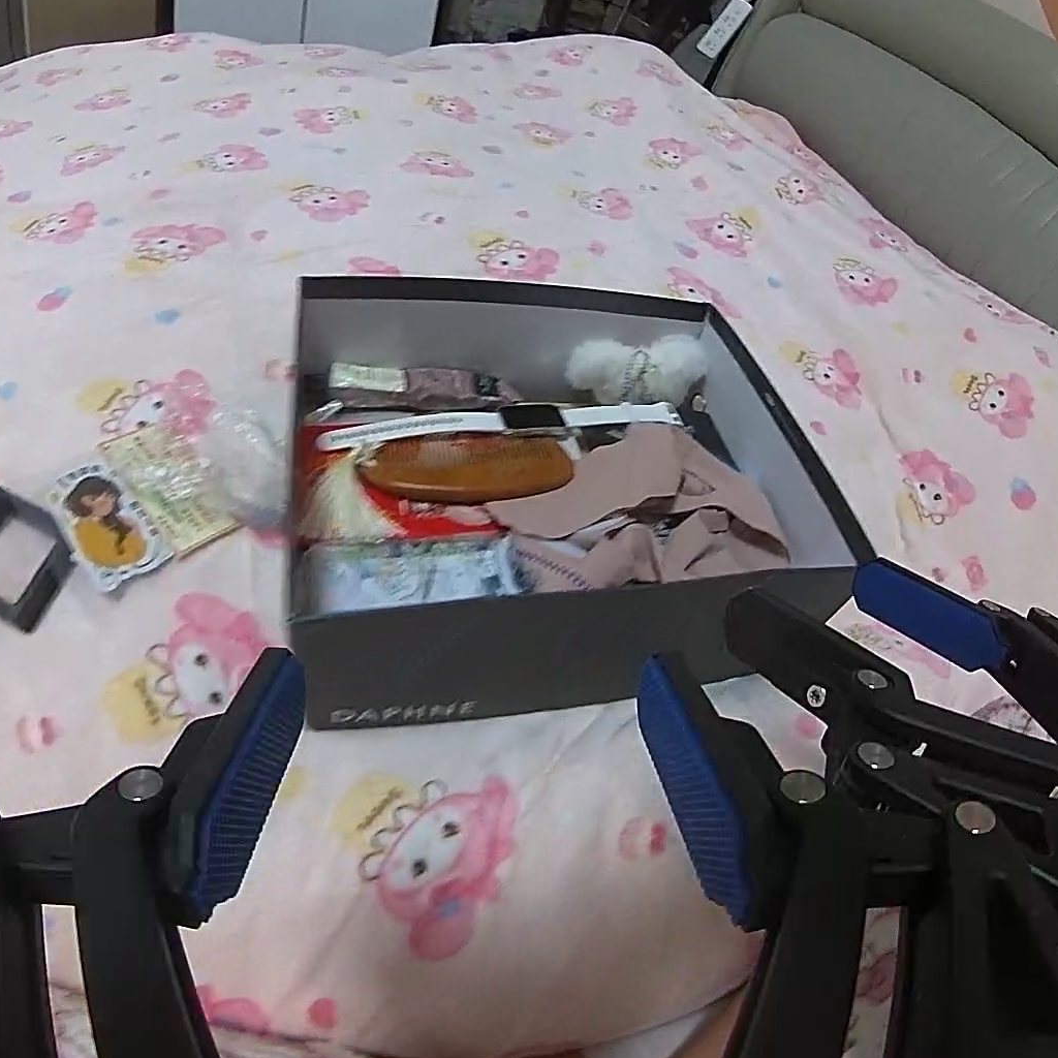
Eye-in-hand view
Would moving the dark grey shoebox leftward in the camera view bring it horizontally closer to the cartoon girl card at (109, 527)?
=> yes
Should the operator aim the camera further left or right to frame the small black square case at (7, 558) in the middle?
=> left
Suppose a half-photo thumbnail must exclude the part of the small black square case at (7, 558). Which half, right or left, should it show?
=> right
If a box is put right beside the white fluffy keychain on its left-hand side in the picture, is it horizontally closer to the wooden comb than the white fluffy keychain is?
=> yes
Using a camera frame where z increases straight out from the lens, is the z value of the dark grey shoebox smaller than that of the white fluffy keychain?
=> yes
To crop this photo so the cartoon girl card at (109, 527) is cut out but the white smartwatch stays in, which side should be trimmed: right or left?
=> left
